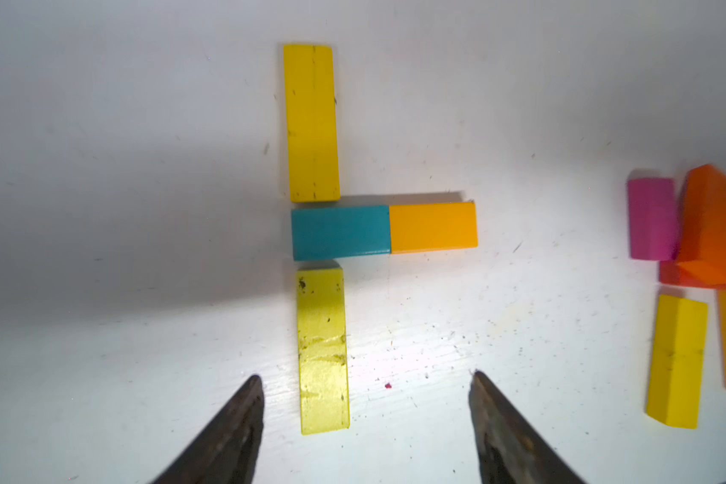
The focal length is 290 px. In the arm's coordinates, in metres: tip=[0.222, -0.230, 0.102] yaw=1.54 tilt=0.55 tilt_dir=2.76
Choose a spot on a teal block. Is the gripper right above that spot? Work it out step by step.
Teal block: at (332, 232)
Going straight down, the gripper lands at: (336, 319)
Error right in the image ≈ -0.003 m
Error up in the image ≈ 0.049 m
Image right, in the arm's axes = (cos(yaw), sin(yaw)) = (cos(1.54), sin(1.54)) = (0.031, 1.000)
Image up, in the arm's axes = (-sin(yaw), cos(yaw)) = (-1.000, 0.031)
Move = error right · image right + error up · image up = -0.003 · (0.031, 1.000) + 0.049 · (-1.000, 0.031) = (-0.049, -0.001) m
New position = tip + move = (0.222, -0.230) + (-0.049, -0.001) = (0.173, -0.231) m
Distance to move = √((-0.049)² + (-0.001)²) = 0.049 m
Lined up (within 0.02 m)? 0.049 ≥ 0.02, so no
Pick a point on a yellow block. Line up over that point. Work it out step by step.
Yellow block: at (307, 60)
Going straight down, the gripper lands at: (336, 319)
Error right in the image ≈ -0.019 m
Error up in the image ≈ 0.146 m
Image right, in the arm's axes = (cos(yaw), sin(yaw)) = (cos(1.54), sin(1.54)) = (0.031, 1.000)
Image up, in the arm's axes = (-sin(yaw), cos(yaw)) = (-1.000, 0.031)
Move = error right · image right + error up · image up = -0.019 · (0.031, 1.000) + 0.146 · (-1.000, 0.031) = (-0.147, -0.014) m
New position = tip + move = (0.222, -0.230) + (-0.147, -0.014) = (0.075, -0.244) m
Distance to move = √((-0.147)² + (-0.014)²) = 0.148 m
Lined up before the move (within 0.02 m)? 0.148 ≥ 0.02, so no
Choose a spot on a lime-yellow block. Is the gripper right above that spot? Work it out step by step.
Lime-yellow block: at (673, 397)
Going straight down, the gripper lands at: (336, 319)
Error right in the image ≈ 0.253 m
Error up in the image ≈ -0.066 m
Image right, in the arm's axes = (cos(yaw), sin(yaw)) = (cos(1.54), sin(1.54)) = (0.031, 1.000)
Image up, in the arm's axes = (-sin(yaw), cos(yaw)) = (-1.000, 0.031)
Move = error right · image right + error up · image up = 0.253 · (0.031, 1.000) + (-0.066) · (-1.000, 0.031) = (0.074, 0.251) m
New position = tip + move = (0.222, -0.230) + (0.074, 0.251) = (0.296, 0.021) m
Distance to move = √(0.074² + 0.251²) = 0.262 m
Lined up (within 0.02 m)? 0.262 ≥ 0.02, so no
